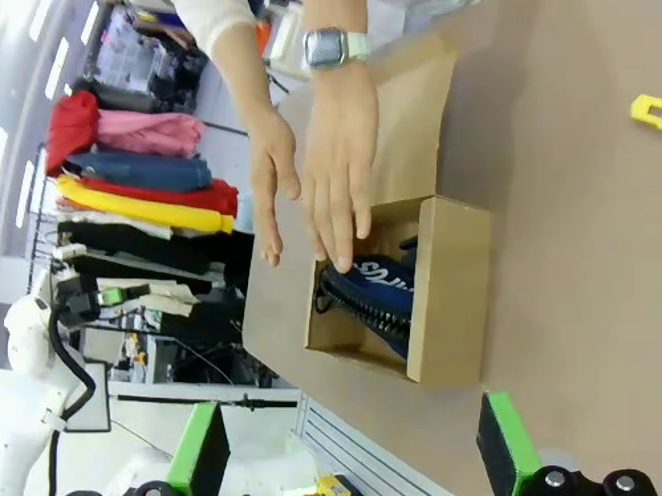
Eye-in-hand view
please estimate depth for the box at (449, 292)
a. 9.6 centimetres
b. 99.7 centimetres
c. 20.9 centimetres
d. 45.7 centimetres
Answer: d. 45.7 centimetres
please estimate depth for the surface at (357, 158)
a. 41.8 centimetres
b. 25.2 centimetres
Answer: a. 41.8 centimetres
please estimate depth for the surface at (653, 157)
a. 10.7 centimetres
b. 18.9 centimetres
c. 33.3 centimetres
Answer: c. 33.3 centimetres
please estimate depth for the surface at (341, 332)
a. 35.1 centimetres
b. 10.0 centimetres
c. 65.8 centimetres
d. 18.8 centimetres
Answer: c. 65.8 centimetres
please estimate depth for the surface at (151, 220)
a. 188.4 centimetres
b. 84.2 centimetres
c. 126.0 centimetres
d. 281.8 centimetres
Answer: a. 188.4 centimetres
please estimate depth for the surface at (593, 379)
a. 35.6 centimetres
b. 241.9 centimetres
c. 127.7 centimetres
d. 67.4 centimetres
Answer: a. 35.6 centimetres
